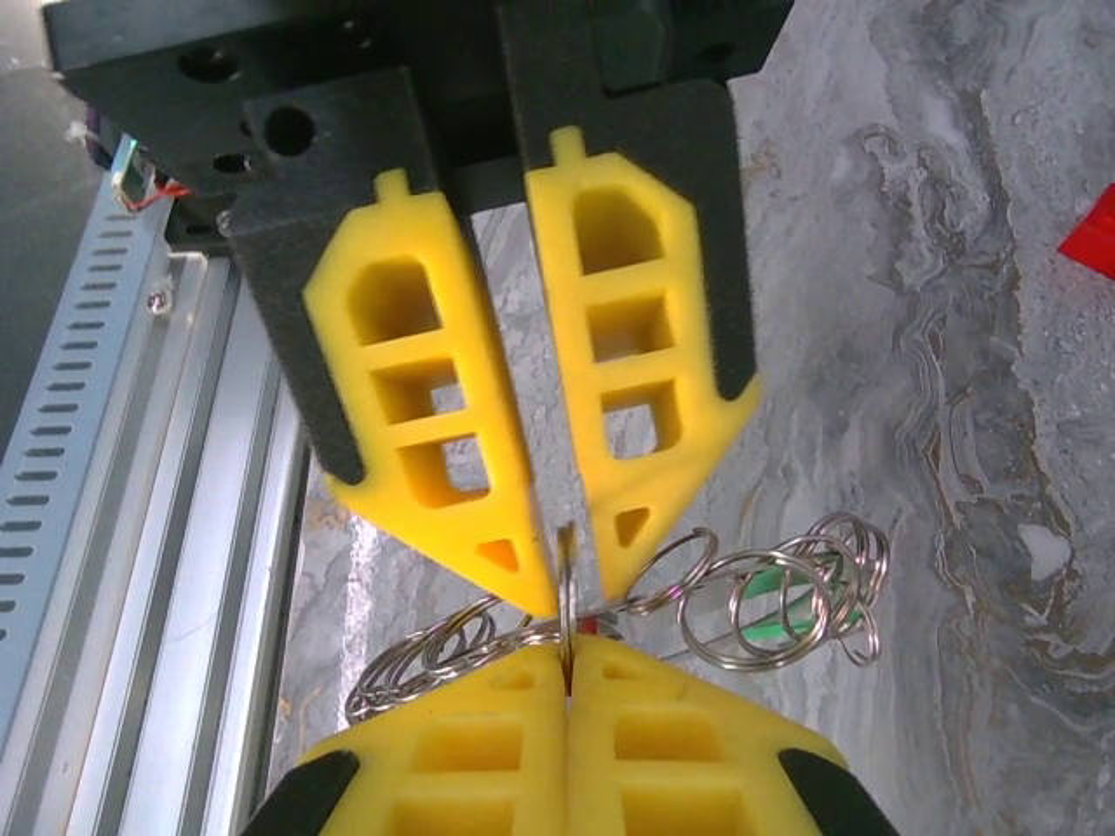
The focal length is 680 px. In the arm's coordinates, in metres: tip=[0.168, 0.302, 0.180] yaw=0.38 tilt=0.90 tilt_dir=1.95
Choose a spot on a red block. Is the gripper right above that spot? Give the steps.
Red block: pixel (1082, 248)
Spot straight below the gripper: (569, 725)
Gap right in the image: about 0.238 m
Gap up in the image: about 0.194 m
Image right, in the arm's axes = (cos(yaw), sin(yaw)) = (cos(0.38), sin(0.38)) = (0.929, 0.371)
Image up, in the arm's axes = (-sin(yaw), cos(yaw)) = (-0.371, 0.929)
Move = gap right * image right + gap up * image up = 0.238 * (0.929, 0.371) + 0.194 * (-0.371, 0.929) = (0.149, 0.269) m
Target = tip + move = (0.168, 0.302) + (0.149, 0.269) = (0.317, 0.571) m
Distance to move = sqrt(0.149^2 + 0.269^2) = 0.308 m
Lined up (within 0.02 m)? 0.308 >= 0.02, so no
